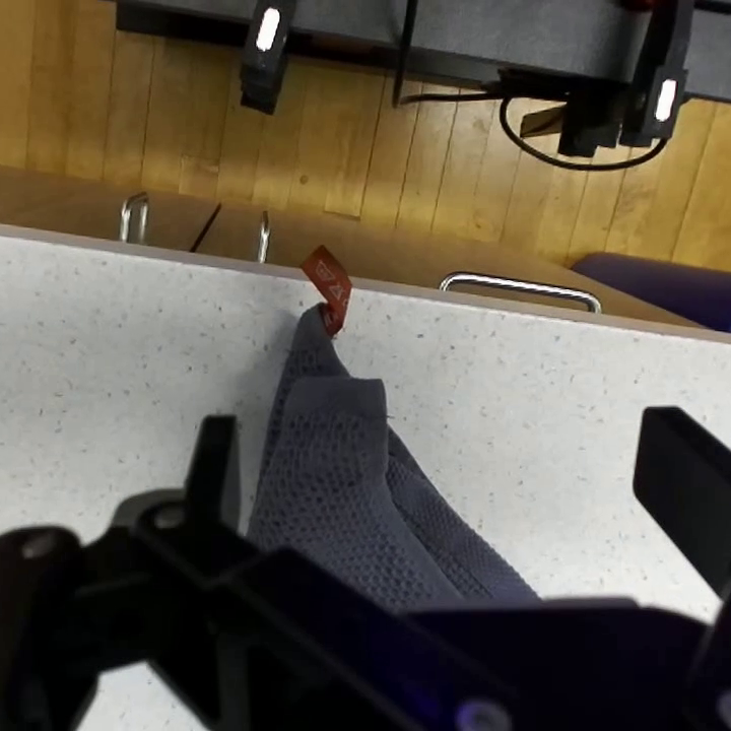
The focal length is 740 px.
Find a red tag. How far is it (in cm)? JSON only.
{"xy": [321, 267], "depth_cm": 29.4}
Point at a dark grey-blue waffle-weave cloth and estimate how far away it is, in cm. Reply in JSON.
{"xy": [353, 506], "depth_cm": 31.0}
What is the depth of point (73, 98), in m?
1.11
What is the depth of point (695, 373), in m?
0.36
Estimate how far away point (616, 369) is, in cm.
35.9
